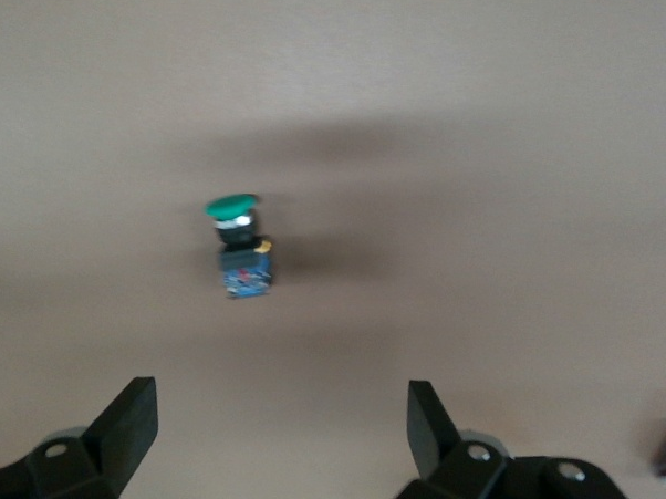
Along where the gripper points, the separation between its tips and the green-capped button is 16.7 centimetres.
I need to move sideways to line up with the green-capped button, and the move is 5.0 centimetres left.
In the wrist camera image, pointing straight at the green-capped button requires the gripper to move up.
